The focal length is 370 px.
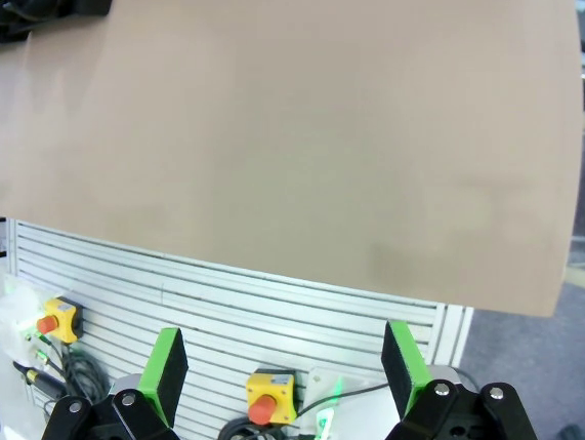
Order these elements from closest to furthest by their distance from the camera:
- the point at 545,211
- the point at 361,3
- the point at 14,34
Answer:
the point at 545,211, the point at 361,3, the point at 14,34

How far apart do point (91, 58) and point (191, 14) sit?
0.19m

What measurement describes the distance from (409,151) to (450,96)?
0.08 metres

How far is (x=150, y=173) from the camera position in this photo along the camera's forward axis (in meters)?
0.48

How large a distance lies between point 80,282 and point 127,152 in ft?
1.29

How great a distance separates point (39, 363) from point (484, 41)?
1.08 metres

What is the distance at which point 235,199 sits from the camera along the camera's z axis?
1.482ft

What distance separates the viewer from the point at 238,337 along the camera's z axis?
0.62 m

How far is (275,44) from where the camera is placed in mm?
420

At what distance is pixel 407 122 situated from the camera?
0.39 meters

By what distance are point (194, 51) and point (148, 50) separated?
0.257 feet

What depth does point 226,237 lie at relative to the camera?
1.506ft

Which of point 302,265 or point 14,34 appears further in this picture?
point 14,34

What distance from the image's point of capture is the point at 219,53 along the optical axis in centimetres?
43.8

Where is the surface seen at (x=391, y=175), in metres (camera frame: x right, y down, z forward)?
(0.111, -0.049, 0.404)

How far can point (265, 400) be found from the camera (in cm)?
53.7

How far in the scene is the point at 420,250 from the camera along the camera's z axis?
40.4 centimetres

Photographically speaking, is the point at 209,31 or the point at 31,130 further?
the point at 31,130

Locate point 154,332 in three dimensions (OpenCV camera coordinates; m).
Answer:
(-0.269, 0.220, 0.670)

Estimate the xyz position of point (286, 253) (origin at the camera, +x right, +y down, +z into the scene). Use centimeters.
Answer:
(-0.7, 4.0, 44.3)

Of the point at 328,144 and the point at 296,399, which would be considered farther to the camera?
the point at 296,399

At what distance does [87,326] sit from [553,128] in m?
0.91

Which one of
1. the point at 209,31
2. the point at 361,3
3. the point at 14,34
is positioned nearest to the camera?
the point at 361,3
